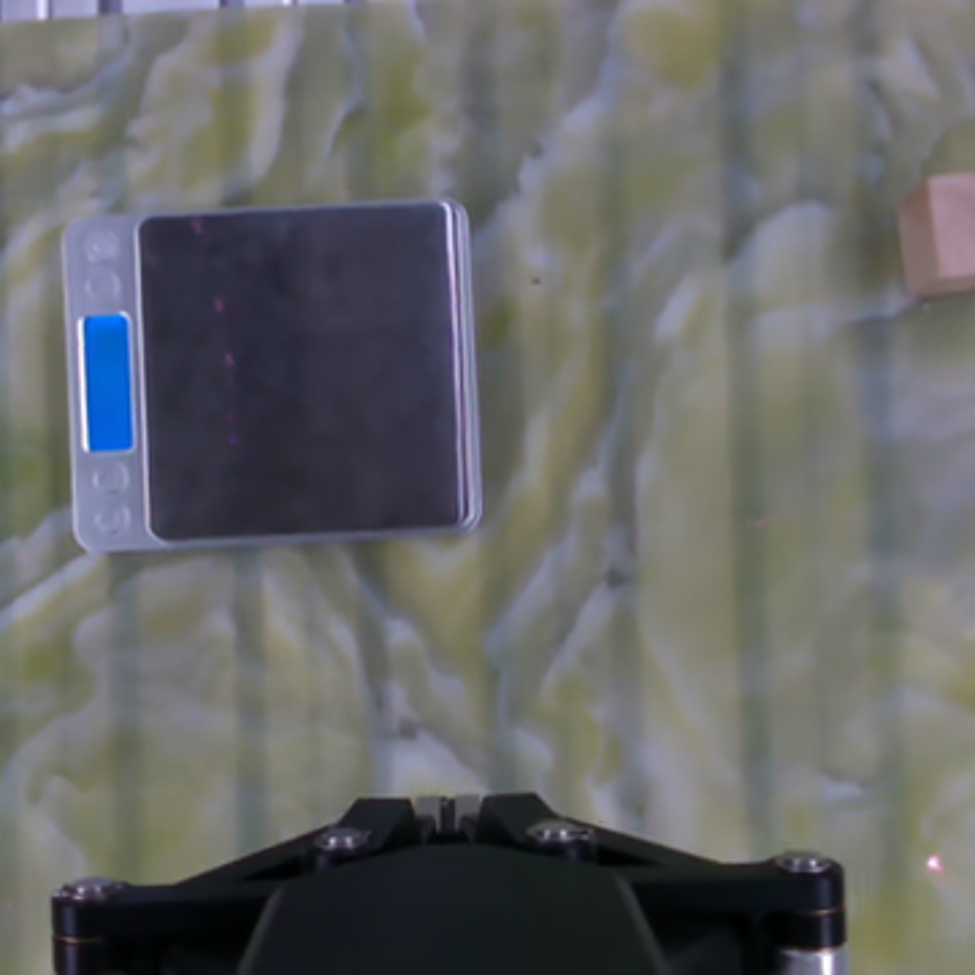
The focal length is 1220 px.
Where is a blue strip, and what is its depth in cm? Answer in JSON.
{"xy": [106, 329], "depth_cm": 38.4}
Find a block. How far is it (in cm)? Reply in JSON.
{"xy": [968, 218], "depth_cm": 35.7}
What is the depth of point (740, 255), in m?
0.389
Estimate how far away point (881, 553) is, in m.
0.385
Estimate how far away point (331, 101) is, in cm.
39.5
